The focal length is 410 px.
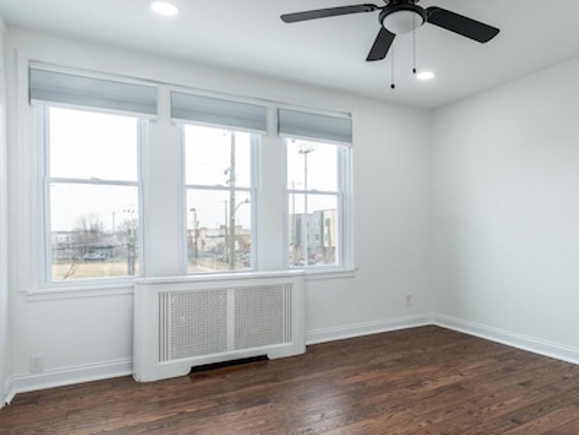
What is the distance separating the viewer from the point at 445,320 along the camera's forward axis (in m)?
4.85

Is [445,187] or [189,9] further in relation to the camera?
[445,187]

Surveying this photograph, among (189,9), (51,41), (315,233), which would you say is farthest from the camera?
(315,233)

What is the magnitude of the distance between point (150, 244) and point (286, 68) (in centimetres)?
204

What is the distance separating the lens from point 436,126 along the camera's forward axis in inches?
199

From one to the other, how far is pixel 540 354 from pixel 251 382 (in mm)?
2693

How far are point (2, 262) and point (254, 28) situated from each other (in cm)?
248

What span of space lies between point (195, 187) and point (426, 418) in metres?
2.82

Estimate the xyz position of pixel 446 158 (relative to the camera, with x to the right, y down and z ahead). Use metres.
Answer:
(1.95, -0.73, 4.91)

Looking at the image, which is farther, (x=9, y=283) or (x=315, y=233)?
(x=315, y=233)

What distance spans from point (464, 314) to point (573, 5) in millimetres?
3265

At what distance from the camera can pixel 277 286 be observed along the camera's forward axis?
4.03m

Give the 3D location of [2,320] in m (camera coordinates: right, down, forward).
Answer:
(-1.97, 0.72, 3.21)

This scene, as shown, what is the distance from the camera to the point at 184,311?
367cm

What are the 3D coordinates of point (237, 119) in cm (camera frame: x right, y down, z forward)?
(-48, -95, 419)

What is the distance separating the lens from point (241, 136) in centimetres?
433

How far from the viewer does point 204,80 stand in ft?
13.3

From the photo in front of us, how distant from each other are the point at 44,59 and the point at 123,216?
1323 millimetres

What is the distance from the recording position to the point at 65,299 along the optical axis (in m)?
3.61

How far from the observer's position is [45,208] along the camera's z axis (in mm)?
3631

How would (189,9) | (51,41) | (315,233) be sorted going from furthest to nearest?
1. (315,233)
2. (51,41)
3. (189,9)

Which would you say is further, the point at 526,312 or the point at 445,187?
the point at 445,187

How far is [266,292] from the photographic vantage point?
3.99 m
